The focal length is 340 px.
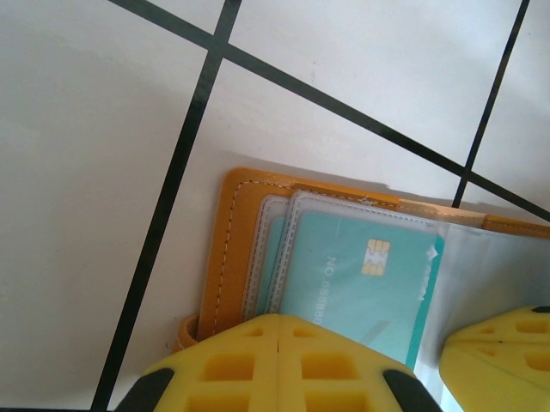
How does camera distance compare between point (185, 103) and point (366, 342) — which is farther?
point (366, 342)

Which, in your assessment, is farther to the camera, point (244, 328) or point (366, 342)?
point (366, 342)

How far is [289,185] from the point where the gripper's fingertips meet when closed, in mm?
41

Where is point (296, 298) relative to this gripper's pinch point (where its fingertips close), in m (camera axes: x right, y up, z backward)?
(0.005, 0.008, -0.004)

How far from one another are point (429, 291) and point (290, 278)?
0.053m

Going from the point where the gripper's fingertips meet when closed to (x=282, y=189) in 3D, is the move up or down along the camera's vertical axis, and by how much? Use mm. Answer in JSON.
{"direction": "up", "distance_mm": 39}

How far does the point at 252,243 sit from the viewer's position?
0.093 m

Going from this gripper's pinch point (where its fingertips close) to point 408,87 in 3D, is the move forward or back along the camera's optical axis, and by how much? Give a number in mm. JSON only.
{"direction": "forward", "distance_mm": 17}

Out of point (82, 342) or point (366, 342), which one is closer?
point (82, 342)

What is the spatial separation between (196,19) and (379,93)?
5.9cm

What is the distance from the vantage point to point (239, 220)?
0.092 m

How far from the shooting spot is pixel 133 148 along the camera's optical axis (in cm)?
8.2

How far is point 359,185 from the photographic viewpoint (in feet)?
0.359

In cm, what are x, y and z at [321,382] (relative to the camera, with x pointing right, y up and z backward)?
(0.9, -3.1, -6.1)

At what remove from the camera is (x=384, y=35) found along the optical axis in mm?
105

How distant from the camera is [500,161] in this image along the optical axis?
0.439ft

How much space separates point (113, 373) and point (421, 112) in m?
0.123

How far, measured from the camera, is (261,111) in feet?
0.306

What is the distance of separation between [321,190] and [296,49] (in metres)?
0.040

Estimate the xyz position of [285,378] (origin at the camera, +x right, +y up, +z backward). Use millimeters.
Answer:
(2, -31, -62)

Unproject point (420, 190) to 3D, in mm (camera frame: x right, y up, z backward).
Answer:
(52, 6, -120)

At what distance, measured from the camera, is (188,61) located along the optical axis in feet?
0.276

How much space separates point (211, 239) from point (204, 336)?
2.7 cm

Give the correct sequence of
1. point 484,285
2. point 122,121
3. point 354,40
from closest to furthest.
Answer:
point 122,121 → point 354,40 → point 484,285

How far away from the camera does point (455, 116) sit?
12.1 cm

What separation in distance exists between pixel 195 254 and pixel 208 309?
1.5 cm

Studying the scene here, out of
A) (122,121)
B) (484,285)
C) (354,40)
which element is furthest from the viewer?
(484,285)
